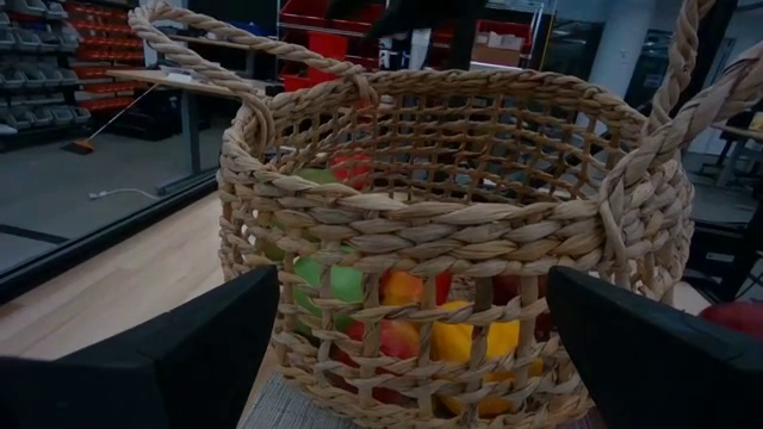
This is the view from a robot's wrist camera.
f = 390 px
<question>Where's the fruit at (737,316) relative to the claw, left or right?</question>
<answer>Right.</answer>
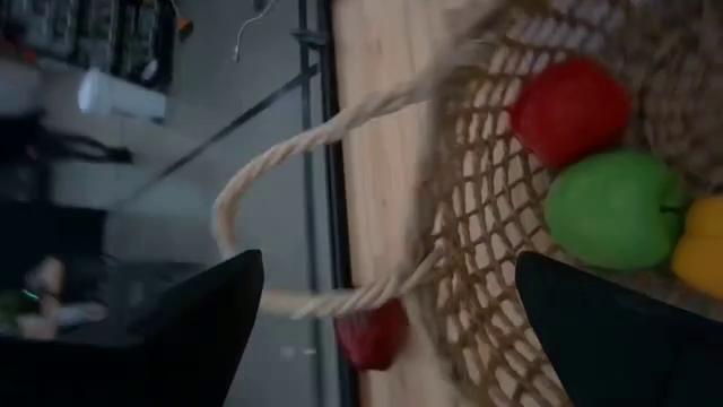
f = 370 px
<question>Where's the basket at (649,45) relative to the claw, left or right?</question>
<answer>Right.</answer>
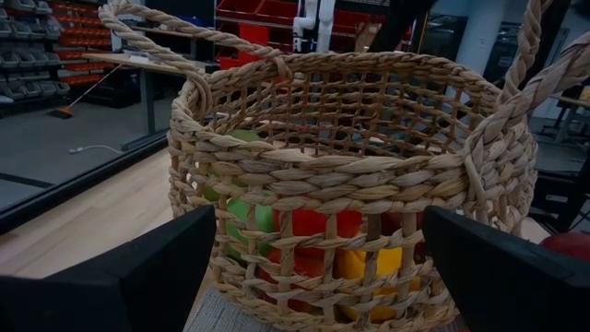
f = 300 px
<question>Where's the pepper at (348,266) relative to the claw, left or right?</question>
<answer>Right.</answer>
